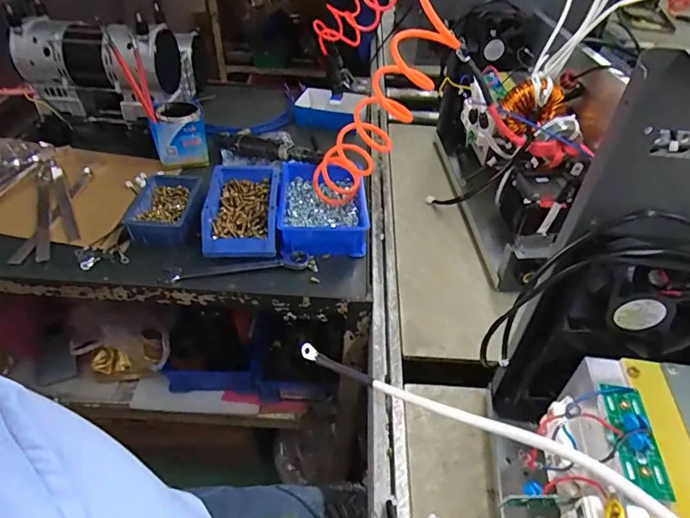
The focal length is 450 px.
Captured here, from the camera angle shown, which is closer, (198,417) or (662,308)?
(662,308)

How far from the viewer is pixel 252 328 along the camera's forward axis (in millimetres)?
1113

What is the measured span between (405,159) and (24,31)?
82.7cm

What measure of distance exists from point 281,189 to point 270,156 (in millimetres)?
156

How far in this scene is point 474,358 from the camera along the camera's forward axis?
62.2cm

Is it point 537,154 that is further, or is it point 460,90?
point 460,90

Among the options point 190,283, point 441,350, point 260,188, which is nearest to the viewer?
point 441,350

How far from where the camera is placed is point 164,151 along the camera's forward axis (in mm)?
894

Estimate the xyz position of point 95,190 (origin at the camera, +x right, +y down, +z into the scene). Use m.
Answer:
(-0.515, -0.142, 0.920)

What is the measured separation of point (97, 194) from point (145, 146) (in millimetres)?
140

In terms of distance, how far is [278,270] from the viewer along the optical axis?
72.1cm

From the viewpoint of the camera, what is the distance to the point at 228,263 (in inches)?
27.90

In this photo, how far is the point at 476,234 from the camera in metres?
0.85

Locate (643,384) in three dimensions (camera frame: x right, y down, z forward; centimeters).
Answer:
(26.0, 11.0, 38.7)

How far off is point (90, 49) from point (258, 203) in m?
0.48

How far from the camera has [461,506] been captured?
48.5 centimetres

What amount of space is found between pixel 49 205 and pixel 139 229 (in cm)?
25.1

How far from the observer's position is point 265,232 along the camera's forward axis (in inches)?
29.24

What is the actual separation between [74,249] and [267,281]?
32.6cm

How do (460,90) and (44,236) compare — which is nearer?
(44,236)

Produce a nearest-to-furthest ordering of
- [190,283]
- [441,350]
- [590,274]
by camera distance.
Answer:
[590,274] < [441,350] < [190,283]

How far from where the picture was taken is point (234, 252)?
0.70 m

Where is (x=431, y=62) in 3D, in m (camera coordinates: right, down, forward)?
(0.283, -0.640, 1.450)
